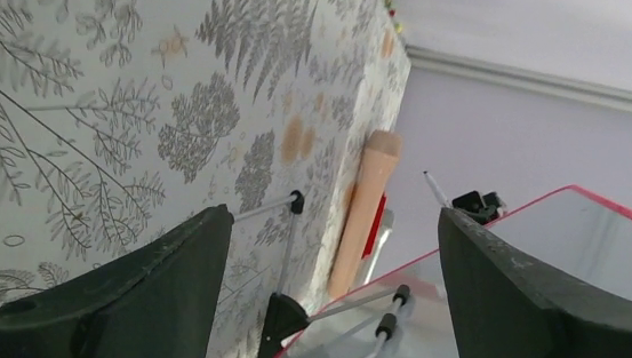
| the spot at 479,253 vs the spot at 368,31 closest | The spot at 479,253. |
| the spot at 380,235 distance from lens | 797 millimetres. |
| the spot at 357,197 distance to camera | 662 millimetres. |
| depth reading for the spot at 396,142 | 649 millimetres. |
| front-most of the spot at 486,301, the spot at 332,176 | The spot at 486,301. |
| line length the spot at 357,197 to the spot at 486,301 | 564 millimetres. |
